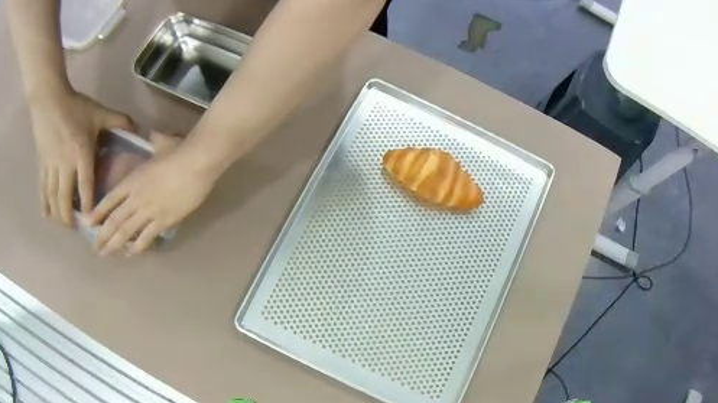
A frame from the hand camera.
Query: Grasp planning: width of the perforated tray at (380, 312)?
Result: about 30.8cm
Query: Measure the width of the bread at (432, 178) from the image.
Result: about 7.5cm
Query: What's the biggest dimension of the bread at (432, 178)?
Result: about 12.8cm
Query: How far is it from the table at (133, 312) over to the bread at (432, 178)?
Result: about 44.0cm
